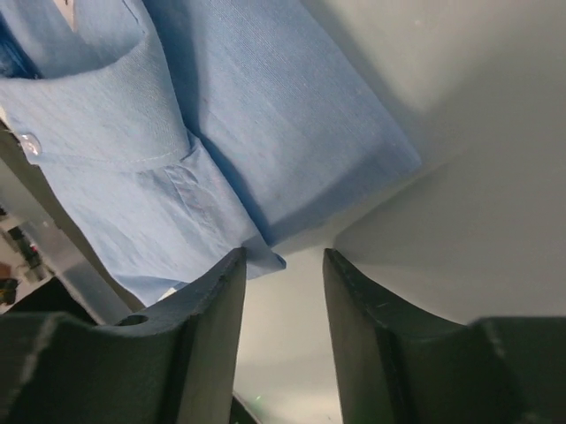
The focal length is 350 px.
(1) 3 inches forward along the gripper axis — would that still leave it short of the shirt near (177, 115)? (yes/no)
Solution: no
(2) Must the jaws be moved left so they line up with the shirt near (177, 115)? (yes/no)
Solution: yes
